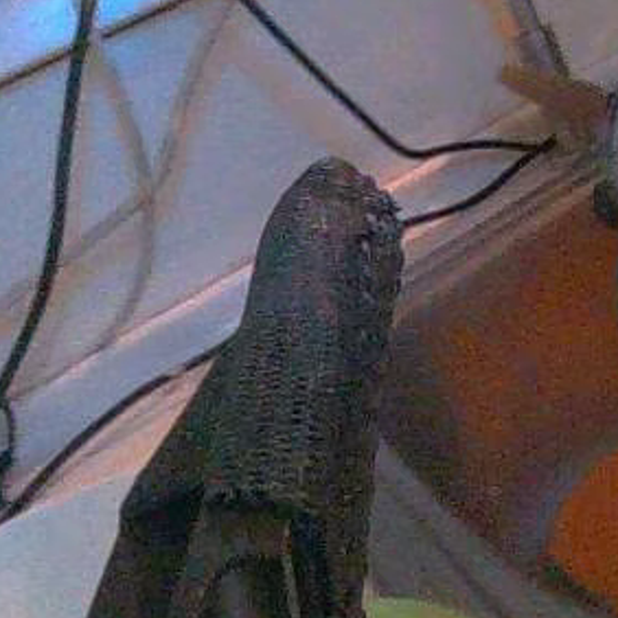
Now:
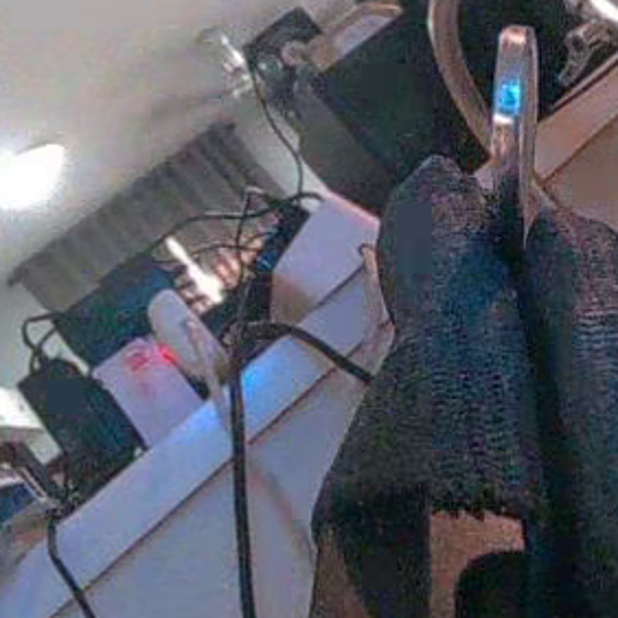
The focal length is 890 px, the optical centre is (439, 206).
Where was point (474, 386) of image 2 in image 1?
on the gripper
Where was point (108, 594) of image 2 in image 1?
out of view
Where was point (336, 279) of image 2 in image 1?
out of view
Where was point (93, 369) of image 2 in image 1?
out of view
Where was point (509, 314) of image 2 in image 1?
on the gripper
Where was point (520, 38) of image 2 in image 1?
moved
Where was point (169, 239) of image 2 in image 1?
out of view
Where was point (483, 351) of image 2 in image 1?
on the gripper
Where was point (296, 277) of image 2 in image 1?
out of view
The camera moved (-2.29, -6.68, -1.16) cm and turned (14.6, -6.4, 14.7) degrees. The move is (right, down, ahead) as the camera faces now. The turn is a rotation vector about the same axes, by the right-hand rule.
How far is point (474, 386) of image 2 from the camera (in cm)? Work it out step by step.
Same point in image 1: it moves with the camera, so can't triangulate
Depth: about 6.6 cm
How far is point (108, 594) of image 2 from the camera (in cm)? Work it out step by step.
Same point in image 1: out of view, so can't triangulate
Depth: about 50.6 cm
